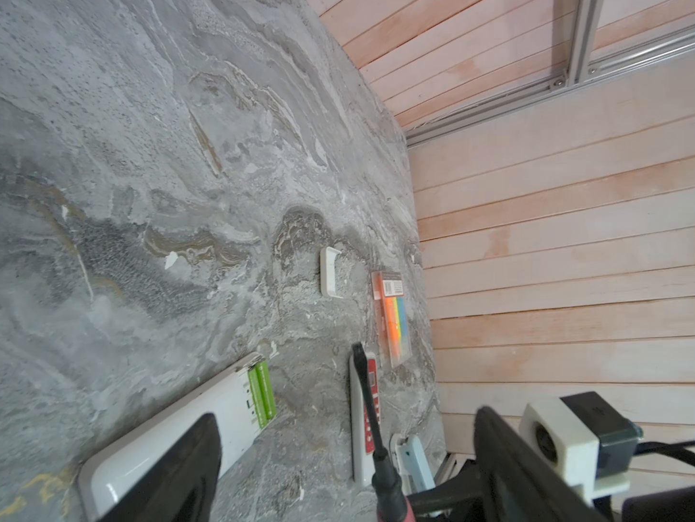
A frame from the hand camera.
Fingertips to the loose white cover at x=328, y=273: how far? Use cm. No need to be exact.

Around 29cm, I'd say.

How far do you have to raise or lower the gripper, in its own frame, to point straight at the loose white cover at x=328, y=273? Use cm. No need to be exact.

Go 11cm down.

